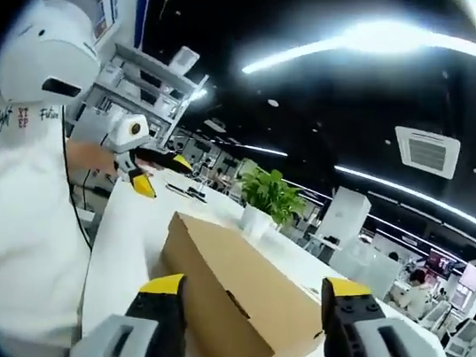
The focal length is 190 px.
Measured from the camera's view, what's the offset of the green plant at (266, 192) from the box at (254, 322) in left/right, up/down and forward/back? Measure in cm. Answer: right 7.6cm; up 12.6cm; forward 70.2cm
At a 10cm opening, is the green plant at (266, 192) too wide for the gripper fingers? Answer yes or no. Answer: yes
